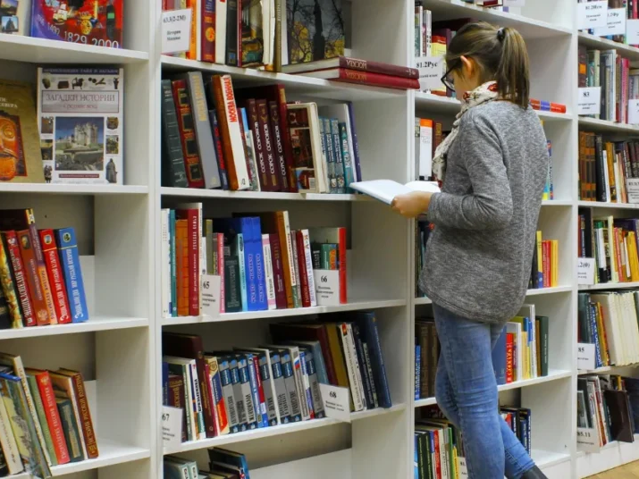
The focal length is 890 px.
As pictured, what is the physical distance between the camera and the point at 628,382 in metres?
3.84

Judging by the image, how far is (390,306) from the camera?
2716 millimetres

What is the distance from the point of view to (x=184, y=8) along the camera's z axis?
218 centimetres

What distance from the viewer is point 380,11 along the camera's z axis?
9.24ft

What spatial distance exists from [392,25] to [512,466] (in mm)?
1366

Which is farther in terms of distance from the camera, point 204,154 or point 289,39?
point 289,39

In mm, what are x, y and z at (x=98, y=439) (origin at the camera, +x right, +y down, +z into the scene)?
(-576, 522, 2292)

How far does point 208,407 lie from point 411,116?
1086mm

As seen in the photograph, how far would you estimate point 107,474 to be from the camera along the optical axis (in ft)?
7.53

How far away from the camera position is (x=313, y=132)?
243 cm

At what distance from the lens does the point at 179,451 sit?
7.23ft

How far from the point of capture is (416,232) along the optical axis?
109 inches

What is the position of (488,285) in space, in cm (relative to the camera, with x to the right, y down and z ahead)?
(41, 11, 218)

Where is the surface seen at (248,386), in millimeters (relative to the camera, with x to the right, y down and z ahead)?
(-191, 398, 2389)

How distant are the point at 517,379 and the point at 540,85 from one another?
1.16 m

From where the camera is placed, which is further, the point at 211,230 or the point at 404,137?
the point at 404,137

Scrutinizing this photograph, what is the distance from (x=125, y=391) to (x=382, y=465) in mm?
985

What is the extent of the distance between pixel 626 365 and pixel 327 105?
6.24 feet

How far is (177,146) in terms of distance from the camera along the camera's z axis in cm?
220

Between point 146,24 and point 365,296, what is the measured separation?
1.15 metres

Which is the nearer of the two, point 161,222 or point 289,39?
point 161,222
